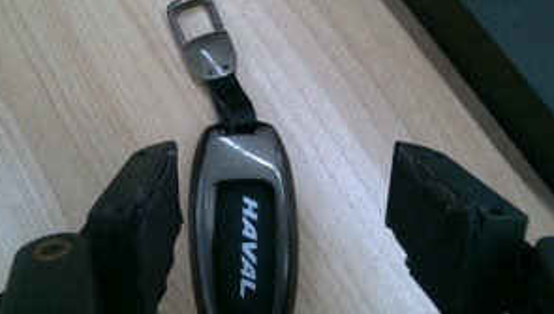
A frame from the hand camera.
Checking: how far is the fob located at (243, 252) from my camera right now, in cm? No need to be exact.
15 cm
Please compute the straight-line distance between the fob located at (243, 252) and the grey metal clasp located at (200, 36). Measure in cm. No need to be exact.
9 cm
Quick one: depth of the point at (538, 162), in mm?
177 mm
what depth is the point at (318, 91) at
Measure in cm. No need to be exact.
18 cm
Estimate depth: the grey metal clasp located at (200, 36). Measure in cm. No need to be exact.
17 cm
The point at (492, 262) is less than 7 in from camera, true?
yes
